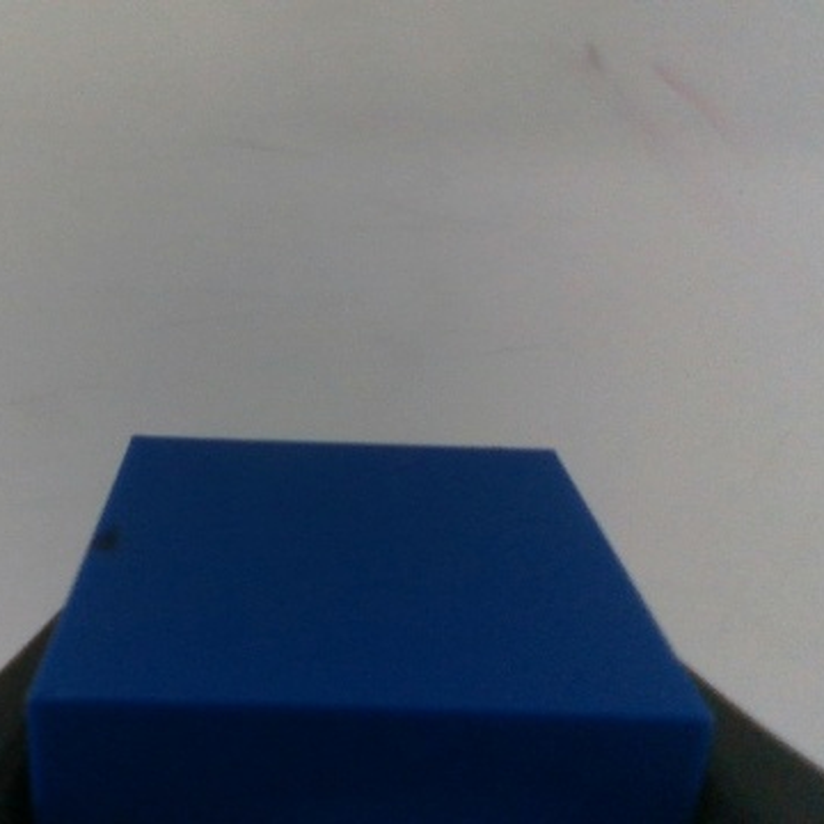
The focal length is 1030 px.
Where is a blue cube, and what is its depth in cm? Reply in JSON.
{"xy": [358, 644], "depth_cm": 9.4}
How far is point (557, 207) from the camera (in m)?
0.237
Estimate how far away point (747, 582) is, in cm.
25.2
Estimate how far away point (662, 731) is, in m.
0.089
